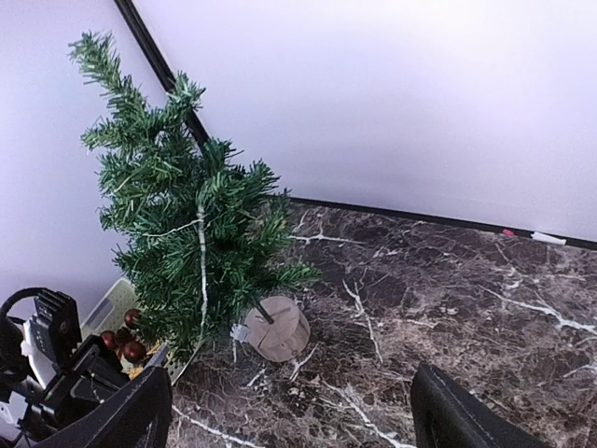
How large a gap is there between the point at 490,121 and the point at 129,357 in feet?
2.464

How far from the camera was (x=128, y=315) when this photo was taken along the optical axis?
0.619 metres

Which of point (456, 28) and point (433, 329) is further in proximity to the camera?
point (433, 329)

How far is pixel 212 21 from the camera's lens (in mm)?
542

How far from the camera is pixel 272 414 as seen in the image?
1.319 feet

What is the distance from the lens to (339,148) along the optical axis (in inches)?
24.13

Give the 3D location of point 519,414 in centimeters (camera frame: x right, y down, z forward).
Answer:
(27.3, 22.6, 26.6)

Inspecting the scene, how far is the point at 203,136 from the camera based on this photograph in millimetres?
841

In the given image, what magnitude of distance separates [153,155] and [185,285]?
0.384 feet

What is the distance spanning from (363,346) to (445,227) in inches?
10.34

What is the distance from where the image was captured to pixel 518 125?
0.362 m

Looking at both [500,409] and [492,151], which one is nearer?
[500,409]

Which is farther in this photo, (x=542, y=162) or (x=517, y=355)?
(x=542, y=162)

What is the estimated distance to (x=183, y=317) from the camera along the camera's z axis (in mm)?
240

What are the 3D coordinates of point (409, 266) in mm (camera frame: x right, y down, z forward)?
(199, 69, 503)

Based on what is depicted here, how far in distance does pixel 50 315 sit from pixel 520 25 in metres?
0.550

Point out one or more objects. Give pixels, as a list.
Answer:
- pale strand (202, 252)

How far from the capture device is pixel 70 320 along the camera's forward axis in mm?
186
